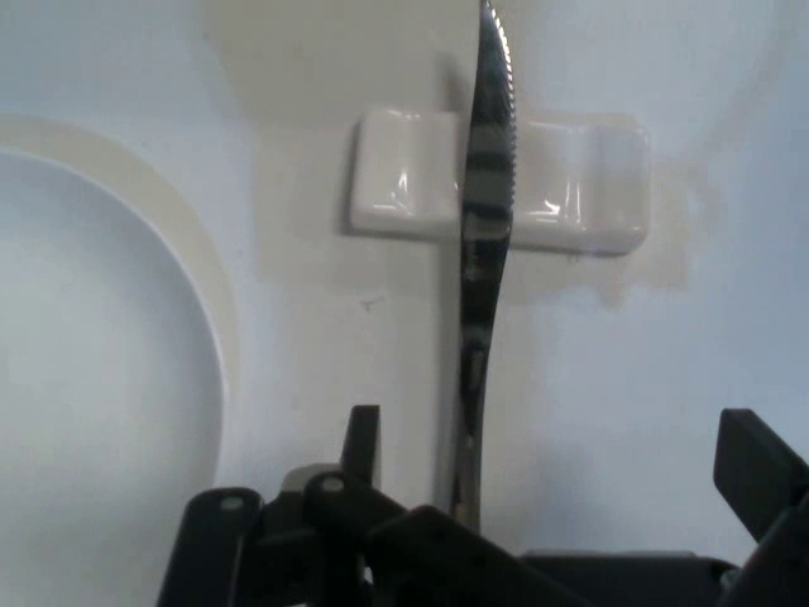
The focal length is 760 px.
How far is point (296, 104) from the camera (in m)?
0.28
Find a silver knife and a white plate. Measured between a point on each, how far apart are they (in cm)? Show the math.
Silver knife: at (486, 190), depth ≈ 25.9 cm
White plate: at (100, 378), depth ≈ 27.0 cm
Offset across the image ≈ 14.9 cm
Depth offset = 27.0 - 25.9 = 1.1 cm
Total distance = √(offset across the image² + depth offset²) = √(14.9² + 1.1²) = 14.9 cm
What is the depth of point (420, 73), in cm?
28.6
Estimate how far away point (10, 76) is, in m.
0.29
